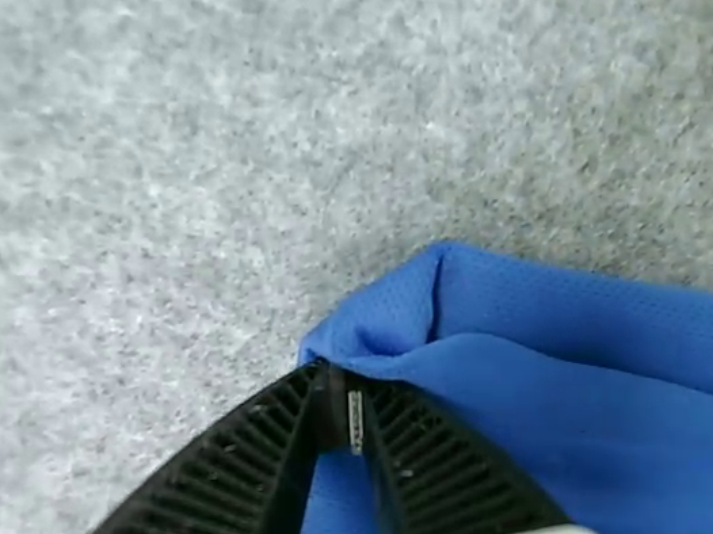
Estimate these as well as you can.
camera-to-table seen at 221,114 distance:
0.11m
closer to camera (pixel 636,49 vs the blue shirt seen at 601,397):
Pixel 636,49
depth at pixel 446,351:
0.12m
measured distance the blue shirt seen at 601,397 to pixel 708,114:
0.06m
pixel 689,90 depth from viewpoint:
0.10m
